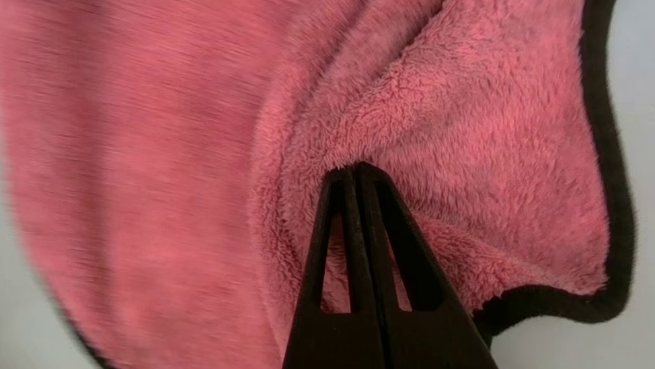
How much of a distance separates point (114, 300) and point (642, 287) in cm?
17.4

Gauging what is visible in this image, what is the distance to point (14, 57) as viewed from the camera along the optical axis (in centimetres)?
14.2

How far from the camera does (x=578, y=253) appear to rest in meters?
0.128

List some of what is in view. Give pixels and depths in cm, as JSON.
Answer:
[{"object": "towel", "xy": [163, 120], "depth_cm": 14.4}]

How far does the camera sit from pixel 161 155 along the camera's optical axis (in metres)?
0.146

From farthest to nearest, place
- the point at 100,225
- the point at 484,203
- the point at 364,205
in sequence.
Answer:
the point at 100,225
the point at 484,203
the point at 364,205

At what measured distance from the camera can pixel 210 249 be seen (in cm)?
14.8

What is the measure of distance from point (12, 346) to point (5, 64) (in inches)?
4.37

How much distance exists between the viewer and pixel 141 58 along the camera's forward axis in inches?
5.59

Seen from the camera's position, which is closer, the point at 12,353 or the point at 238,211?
the point at 238,211

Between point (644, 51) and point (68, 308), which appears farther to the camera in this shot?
point (68, 308)

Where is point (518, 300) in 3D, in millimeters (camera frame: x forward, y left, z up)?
(127, -57, -34)

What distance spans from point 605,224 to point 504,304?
37 millimetres

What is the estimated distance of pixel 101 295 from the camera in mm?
156

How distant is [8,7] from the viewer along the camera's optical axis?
13.7 cm

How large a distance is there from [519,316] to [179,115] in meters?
0.124

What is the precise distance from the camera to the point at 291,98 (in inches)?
5.20

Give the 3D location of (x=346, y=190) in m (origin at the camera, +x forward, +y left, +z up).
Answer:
(0.113, -0.005, -0.001)
